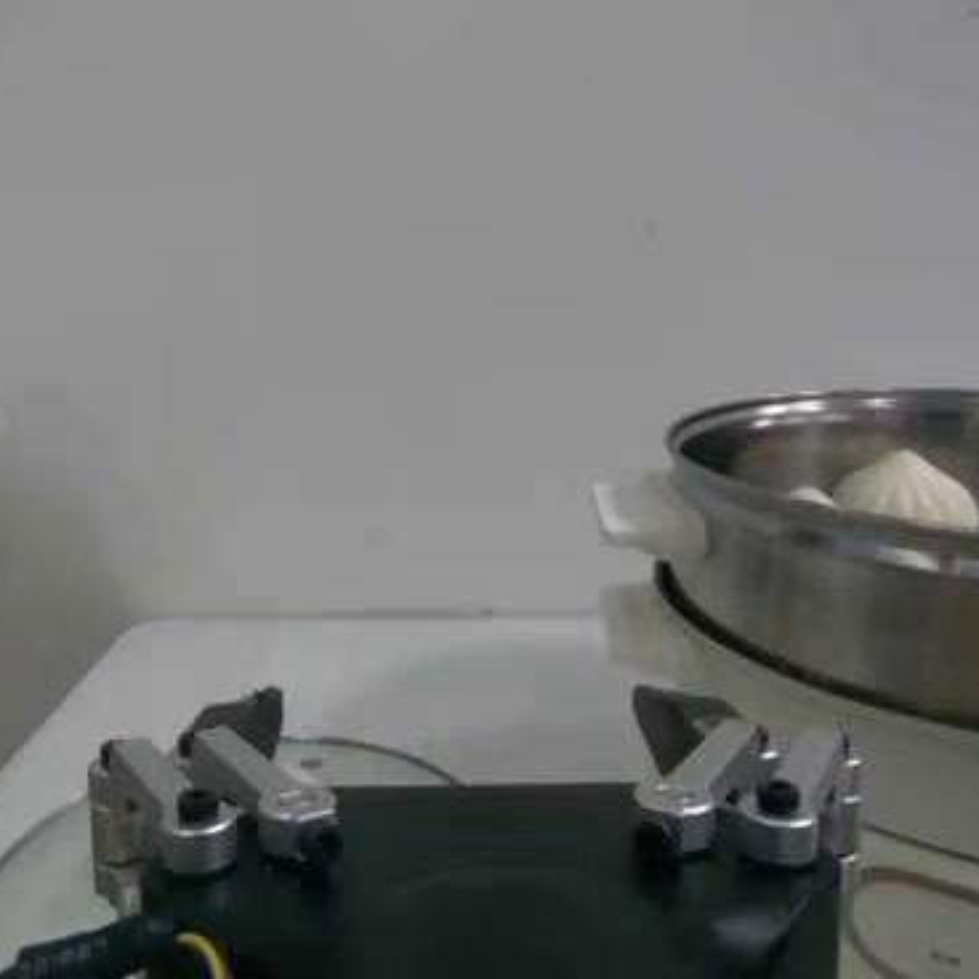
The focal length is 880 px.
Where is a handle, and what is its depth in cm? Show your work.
Pixel: (647, 522)
Edge pixels: (602, 534), (699, 514)
Apparent span = sqrt((699 - 602)^2 + (534 - 514)^2) = 99 px
Real span ≈ 4.3 cm
Depth = focal length * real span / apparent span = 880 * 4.3 / 99 = 38.2 cm
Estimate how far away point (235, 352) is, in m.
0.725
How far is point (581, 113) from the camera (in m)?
0.656
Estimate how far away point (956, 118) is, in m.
0.639
